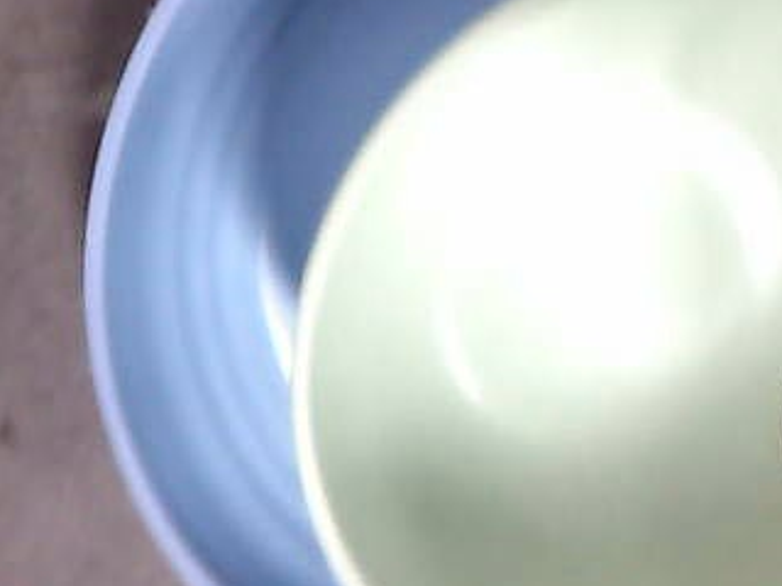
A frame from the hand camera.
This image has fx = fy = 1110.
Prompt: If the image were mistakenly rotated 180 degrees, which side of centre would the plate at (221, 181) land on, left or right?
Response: Right.

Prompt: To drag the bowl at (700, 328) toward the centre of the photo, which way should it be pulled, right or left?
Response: Left.

